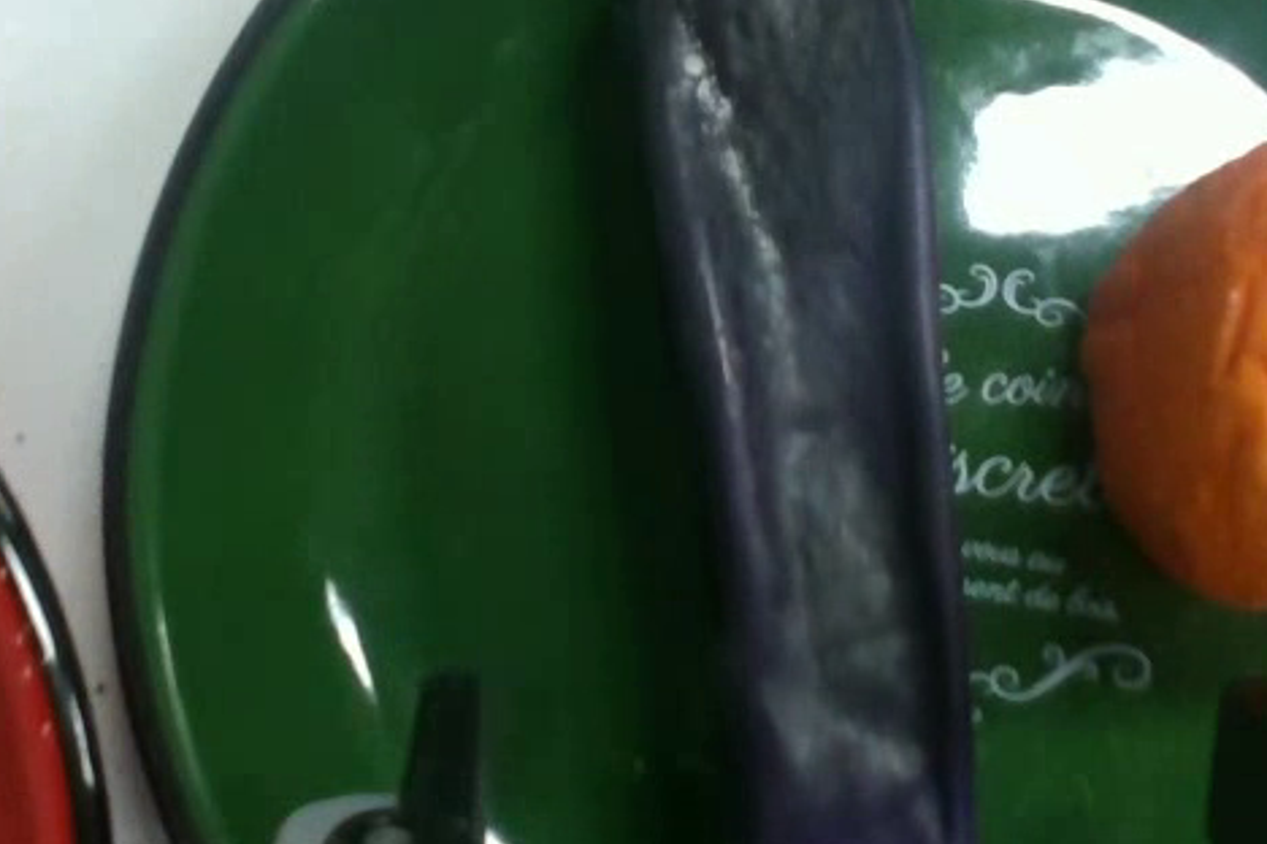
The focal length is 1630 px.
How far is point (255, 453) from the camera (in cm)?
22.4
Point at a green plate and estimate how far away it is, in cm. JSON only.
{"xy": [380, 401], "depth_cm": 23.4}
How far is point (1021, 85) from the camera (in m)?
0.246
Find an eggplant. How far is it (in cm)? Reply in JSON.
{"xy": [810, 401], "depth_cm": 20.7}
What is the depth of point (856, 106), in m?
0.214
